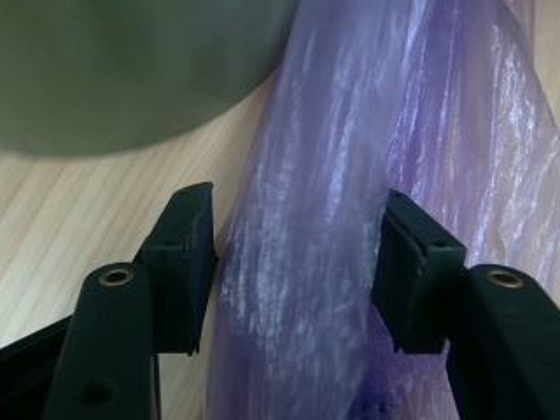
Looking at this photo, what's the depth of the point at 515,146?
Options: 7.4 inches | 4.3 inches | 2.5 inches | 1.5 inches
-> 4.3 inches
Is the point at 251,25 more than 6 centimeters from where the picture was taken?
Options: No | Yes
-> Yes
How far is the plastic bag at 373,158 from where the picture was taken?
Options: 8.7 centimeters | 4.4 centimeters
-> 8.7 centimeters
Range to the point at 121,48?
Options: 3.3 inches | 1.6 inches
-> 3.3 inches
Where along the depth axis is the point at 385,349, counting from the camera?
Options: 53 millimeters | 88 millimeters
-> 88 millimeters
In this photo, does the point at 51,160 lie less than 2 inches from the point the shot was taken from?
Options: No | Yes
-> No
